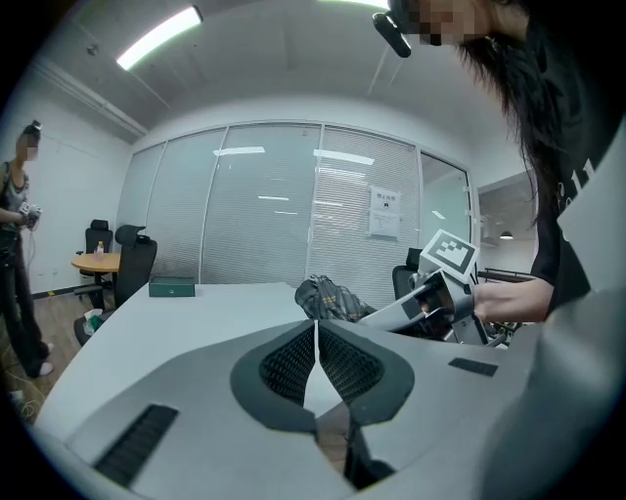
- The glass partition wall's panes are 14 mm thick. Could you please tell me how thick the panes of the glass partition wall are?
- The panes of the glass partition wall are 14 mm thick.
- Between the surface at (220, 207) and the spot at (329, 299), what's closest to the camera? Reply in plain English.
- The spot at (329, 299), I think.
- The surface at (273, 216) — depth (metres)? Reply in plain English.
- I'd estimate 1.29 m.
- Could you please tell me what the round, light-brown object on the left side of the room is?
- It is a small round wooden table.
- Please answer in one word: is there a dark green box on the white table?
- Yes
- Tell me the distance from the camera to the surface at (255, 235). I need it in metres. Reply in plain English.
- Close to 1.29 m.
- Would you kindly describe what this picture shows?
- A wide-angle view from a gripper shows an office-like room with a white table, glass partitions with blinds, black chairs, and two people handling or wearing equipment.
